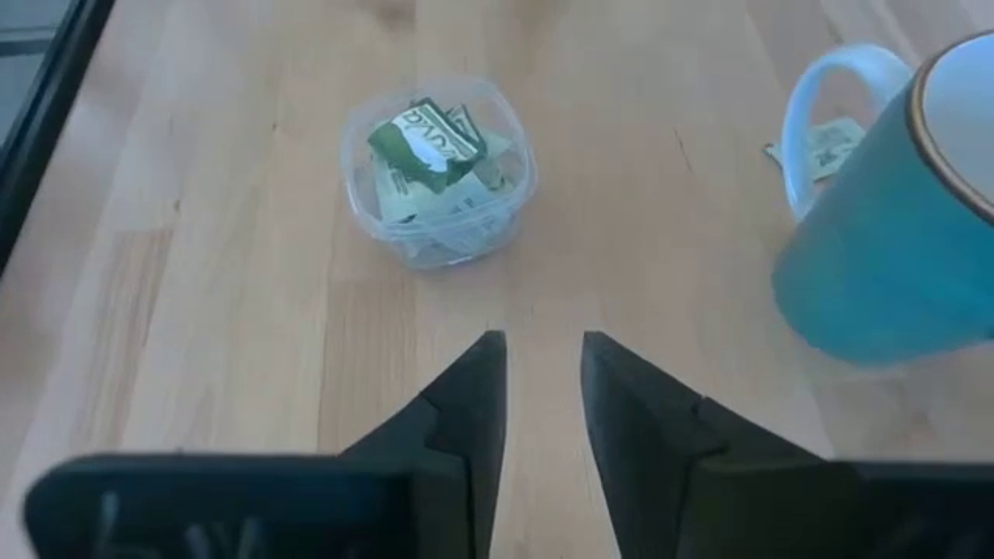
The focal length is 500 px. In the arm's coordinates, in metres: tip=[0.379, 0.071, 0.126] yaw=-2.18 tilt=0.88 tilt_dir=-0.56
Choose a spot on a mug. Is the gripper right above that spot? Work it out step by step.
Mug: pixel (886, 261)
Where the gripper would land: (536, 466)
Error right in the picture ≈ 0.129 m
Error up in the picture ≈ 0.058 m
Picture right, in the arm's axes = (cos(yaw), sin(yaw)) = (cos(-2.18), sin(-2.18)) = (-0.572, -0.820)
Picture up, in the arm's axes = (-sin(yaw), cos(yaw)) = (0.820, -0.572)
Move = error right × picture right + error up × picture up = 0.129 × (-0.572, -0.820) + 0.058 × (0.820, -0.572) = (-0.026, -0.139) m
Target = tip + move = (0.379, 0.071) + (-0.026, -0.139) = (0.353, -0.068) m
Length of the move = √((-0.026)² + (-0.139)²) = 0.141 m
Lined up (within 0.02 m)? 0.141 ≥ 0.02, so no
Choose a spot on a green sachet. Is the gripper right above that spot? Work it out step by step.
Green sachet: pixel (420, 142)
Where the gripper would land: (536, 466)
Error right in the picture ≈ -0.052 m
Error up in the picture ≈ 0.138 m
Picture right, in the arm's axes = (cos(yaw), sin(yaw)) = (cos(-2.18), sin(-2.18)) = (-0.572, -0.820)
Picture up, in the arm's axes = (-sin(yaw), cos(yaw)) = (0.820, -0.572)
Move = error right × picture right + error up × picture up = -0.052 × (-0.572, -0.820) + 0.138 × (0.820, -0.572) = (0.143, -0.036) m
Target = tip + move = (0.379, 0.071) + (0.143, -0.036) = (0.522, 0.035) m
Length of the move = √(0.143² + (-0.036)²) = 0.147 m
Lined up (within 0.02 m)? 0.147 ≥ 0.02, so no
